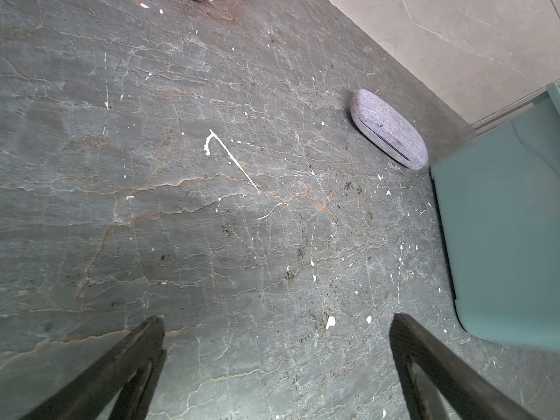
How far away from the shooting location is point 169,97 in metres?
0.198

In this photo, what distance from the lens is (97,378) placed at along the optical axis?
2.60 inches

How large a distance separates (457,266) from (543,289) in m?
0.088

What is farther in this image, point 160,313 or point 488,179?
point 488,179

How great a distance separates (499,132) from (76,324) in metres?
0.509

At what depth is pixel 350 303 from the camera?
0.775 ft

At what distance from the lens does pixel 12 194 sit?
129mm

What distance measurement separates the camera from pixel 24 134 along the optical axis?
0.139 meters

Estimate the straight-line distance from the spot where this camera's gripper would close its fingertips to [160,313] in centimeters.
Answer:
9.4

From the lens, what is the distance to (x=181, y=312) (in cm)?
15.7

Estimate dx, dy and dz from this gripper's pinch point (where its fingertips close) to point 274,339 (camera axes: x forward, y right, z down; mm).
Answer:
(88, -4, 47)

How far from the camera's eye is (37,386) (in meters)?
0.116

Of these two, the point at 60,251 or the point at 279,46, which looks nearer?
the point at 60,251

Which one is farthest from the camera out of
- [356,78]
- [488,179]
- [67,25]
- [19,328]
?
[356,78]

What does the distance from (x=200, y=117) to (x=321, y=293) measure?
0.188 metres

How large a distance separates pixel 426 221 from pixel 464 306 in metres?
0.117

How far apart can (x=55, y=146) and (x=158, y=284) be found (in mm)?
104

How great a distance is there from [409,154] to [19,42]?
1.373 feet

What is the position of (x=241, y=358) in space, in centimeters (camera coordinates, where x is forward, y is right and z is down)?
(16.8, -2.7, 9.7)

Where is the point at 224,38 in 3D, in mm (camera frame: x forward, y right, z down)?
(255, -62, -180)

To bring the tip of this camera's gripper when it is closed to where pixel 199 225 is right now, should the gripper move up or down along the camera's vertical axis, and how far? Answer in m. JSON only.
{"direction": "up", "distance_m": 0.036}

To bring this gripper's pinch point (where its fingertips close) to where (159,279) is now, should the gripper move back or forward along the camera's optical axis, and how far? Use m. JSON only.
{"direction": "forward", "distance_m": 0.058}

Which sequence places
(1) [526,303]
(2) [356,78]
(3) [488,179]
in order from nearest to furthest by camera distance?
(1) [526,303], (3) [488,179], (2) [356,78]

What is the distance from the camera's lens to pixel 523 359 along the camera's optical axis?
0.399 metres

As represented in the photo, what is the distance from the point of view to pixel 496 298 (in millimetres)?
297

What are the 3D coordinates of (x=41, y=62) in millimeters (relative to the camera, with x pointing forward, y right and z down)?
(155, -163, -94)

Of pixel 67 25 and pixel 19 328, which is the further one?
pixel 67 25
